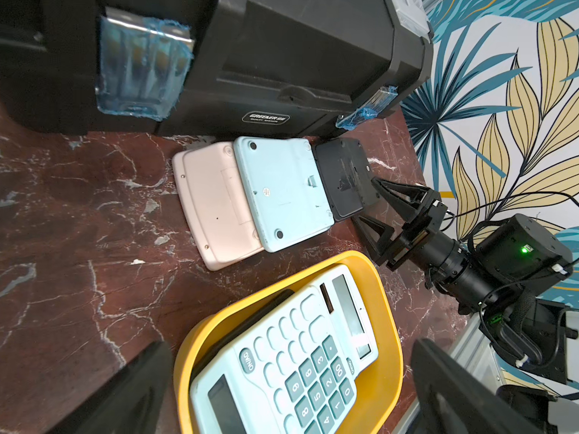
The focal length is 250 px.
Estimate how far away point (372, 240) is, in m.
0.401
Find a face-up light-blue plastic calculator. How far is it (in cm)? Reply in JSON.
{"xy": [304, 365], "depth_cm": 22.7}
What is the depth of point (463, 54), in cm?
60.6
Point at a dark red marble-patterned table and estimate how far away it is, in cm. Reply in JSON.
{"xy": [26, 236], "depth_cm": 18.4}
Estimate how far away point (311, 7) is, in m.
0.177
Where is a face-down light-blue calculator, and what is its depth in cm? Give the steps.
Pixel: (280, 192)
Endpoints: (268, 139), (300, 241)
Apparent size = √((300 − 268)² + (241 − 139)²) = 107 px
Actual size ≈ 11.4 cm
Distance from the camera = focal length × actual size / apparent size = 250 × 11.4 / 107 = 26.6 cm
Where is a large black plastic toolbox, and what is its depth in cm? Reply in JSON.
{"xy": [300, 59], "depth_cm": 20.6}
